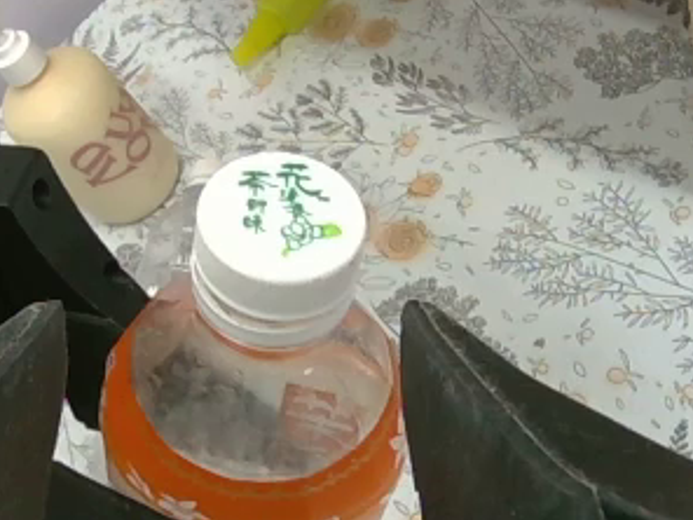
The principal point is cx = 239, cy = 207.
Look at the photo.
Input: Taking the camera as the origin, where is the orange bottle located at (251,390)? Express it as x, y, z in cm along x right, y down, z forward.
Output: (0.2, 3.5, 17.9)
